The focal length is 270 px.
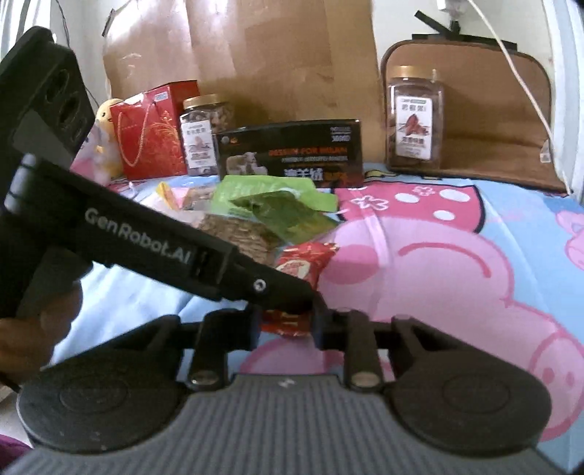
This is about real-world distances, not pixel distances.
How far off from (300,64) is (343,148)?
10.88 inches

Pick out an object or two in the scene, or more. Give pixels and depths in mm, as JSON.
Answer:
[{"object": "red paper bag", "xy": [149, 135], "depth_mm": 491}]

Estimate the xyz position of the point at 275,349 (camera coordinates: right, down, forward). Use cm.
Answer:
(-0.5, 6.2, 13.8)

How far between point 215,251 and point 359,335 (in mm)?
52

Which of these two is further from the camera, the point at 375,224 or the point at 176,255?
the point at 375,224

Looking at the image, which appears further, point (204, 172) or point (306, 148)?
point (204, 172)

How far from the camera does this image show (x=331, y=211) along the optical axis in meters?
0.270

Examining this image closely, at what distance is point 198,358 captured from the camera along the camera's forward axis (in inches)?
2.51

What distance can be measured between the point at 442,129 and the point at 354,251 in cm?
28.3

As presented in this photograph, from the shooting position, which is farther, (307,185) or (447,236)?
(307,185)

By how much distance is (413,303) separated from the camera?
149 millimetres

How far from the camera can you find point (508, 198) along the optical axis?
0.252 metres

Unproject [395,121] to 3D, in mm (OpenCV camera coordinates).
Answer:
(171, -172, 369)

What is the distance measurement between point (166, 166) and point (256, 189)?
1.098ft

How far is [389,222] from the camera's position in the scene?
0.774 ft

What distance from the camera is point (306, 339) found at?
14.0 centimetres

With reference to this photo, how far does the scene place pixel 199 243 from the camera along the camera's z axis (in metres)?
0.078

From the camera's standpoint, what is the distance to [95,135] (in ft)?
1.617
